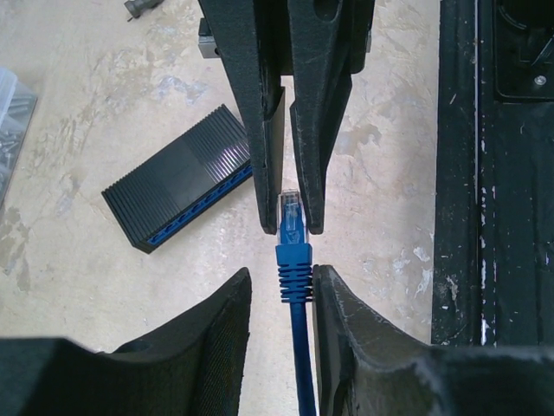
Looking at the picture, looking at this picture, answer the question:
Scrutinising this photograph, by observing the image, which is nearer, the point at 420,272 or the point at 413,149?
the point at 420,272

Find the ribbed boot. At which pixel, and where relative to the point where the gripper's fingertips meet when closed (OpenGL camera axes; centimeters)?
(295, 279), offset (0.3, -0.1, 0.9)

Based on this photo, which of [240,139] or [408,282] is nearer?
[408,282]

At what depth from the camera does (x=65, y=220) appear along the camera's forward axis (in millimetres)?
381

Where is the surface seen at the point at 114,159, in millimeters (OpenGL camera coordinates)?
(-165, 49, -393)

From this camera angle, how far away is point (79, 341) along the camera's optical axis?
33.7 cm

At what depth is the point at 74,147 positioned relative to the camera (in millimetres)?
408

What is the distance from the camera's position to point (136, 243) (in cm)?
32.7

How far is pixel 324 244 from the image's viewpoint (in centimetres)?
32.1

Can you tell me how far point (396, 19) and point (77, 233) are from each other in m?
0.388

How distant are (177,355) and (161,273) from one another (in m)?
0.294

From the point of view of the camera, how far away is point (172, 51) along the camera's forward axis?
0.426 meters

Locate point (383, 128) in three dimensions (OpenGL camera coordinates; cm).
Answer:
(10.0, 7.5, -34.5)

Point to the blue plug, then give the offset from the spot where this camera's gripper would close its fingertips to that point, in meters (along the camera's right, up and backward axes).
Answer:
[292,227], offset (0.002, 0.018, 0.003)

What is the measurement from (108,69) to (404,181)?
1.145ft

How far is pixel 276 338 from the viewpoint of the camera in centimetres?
30.4

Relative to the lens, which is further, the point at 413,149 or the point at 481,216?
the point at 413,149

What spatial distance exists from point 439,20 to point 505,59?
0.273 feet

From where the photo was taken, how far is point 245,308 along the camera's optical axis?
10.8 centimetres
